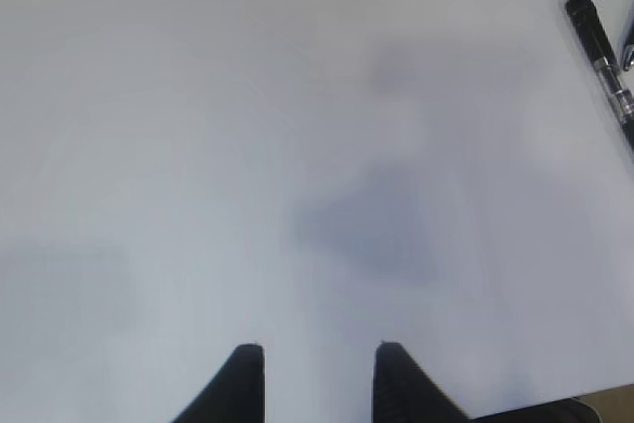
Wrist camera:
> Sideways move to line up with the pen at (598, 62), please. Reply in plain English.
The left-right offset of the pen at (598, 62) with respect to the end effector is 176 mm right.
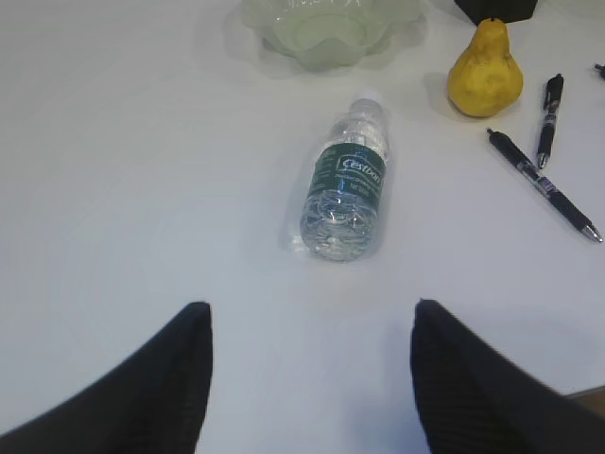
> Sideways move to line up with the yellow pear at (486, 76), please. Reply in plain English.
The left-right offset of the yellow pear at (486, 76) with respect to the end effector is 168 mm right.
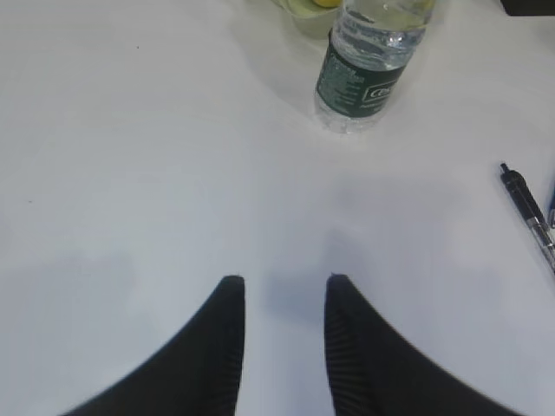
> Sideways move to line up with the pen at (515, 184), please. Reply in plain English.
The left-right offset of the pen at (515, 184) with respect to the end effector is 191 mm right.
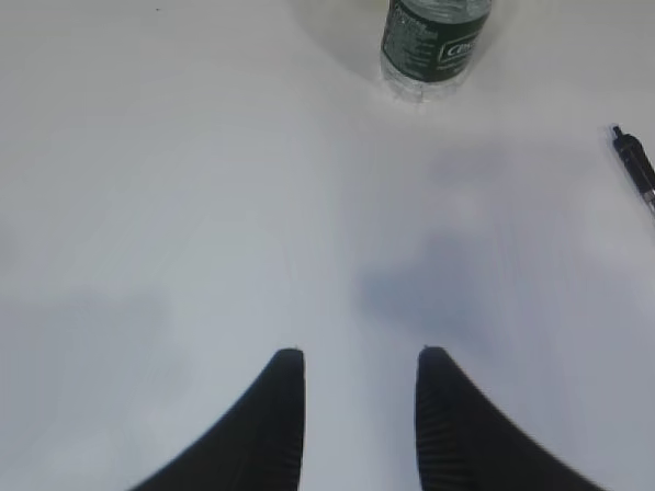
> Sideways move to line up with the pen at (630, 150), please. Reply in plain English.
The left-right offset of the pen at (630, 150) with respect to the end effector is 184 mm right.
